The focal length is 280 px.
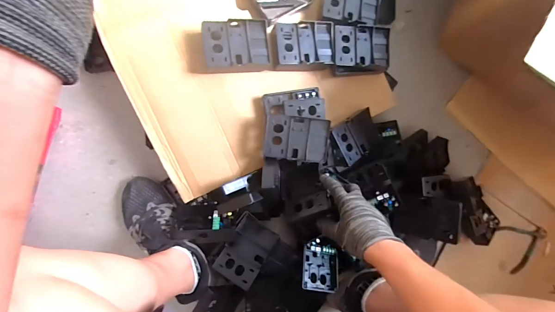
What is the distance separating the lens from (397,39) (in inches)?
29.54

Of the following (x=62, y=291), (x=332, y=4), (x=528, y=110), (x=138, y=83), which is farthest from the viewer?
(x=528, y=110)

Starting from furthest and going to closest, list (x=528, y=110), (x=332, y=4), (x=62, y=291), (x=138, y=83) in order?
1. (x=528, y=110)
2. (x=332, y=4)
3. (x=138, y=83)
4. (x=62, y=291)

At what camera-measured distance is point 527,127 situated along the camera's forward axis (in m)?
0.760

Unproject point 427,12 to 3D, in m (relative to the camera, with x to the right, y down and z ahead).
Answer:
(0.403, -0.387, 0.753)

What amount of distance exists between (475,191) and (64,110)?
3.055ft

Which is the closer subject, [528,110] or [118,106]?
[118,106]

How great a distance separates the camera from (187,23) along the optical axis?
545 millimetres

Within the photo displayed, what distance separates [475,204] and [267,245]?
483 millimetres

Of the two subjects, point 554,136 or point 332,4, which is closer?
point 332,4

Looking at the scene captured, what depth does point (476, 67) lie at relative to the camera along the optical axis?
72.7 cm

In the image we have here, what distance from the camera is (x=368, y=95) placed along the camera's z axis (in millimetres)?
643

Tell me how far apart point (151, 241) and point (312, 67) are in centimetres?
47.0

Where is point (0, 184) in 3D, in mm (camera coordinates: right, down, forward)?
(-107, 11, 108)

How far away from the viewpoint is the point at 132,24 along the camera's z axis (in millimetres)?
519

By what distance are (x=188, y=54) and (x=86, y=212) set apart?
1.329ft

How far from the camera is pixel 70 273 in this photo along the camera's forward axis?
9.87 inches

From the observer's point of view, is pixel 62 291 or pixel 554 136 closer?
pixel 62 291

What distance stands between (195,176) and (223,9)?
34.6cm

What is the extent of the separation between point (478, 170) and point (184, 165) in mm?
729

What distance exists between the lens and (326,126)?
54.5cm

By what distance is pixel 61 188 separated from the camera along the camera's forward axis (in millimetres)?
609

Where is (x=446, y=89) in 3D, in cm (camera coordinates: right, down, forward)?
(45.9, -18.1, 76.0)
